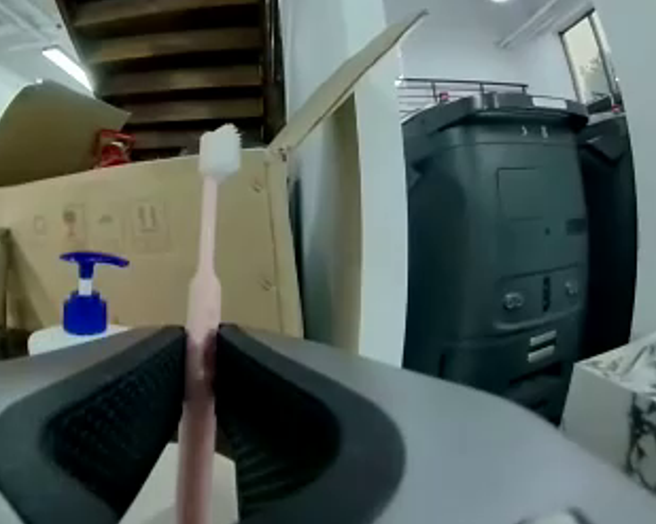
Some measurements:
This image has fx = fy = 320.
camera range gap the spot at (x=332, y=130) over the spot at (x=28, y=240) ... 49.5 cm.
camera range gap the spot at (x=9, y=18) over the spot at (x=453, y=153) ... 33.7 cm.
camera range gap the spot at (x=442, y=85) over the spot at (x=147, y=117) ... 399.5 cm.
